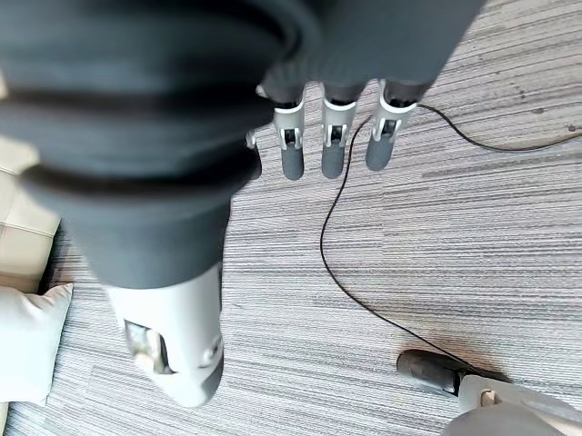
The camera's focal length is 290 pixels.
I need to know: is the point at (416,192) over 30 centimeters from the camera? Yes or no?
yes
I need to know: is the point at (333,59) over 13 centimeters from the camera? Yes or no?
no
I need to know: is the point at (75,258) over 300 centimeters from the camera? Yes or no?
no
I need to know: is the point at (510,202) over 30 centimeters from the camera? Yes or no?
yes
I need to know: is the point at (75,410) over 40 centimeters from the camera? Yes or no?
yes
